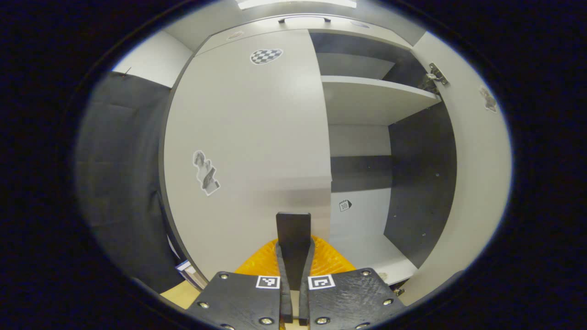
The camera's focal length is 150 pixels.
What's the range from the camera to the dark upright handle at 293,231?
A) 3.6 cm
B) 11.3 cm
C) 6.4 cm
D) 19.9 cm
B) 11.3 cm
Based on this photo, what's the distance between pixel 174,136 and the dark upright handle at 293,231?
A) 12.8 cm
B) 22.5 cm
B) 22.5 cm
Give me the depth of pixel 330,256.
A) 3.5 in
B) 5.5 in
A) 3.5 in
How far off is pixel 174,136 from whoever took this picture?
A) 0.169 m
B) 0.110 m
A) 0.169 m
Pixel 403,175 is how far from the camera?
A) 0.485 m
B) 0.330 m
B) 0.330 m
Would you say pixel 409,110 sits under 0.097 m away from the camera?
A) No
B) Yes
A) No
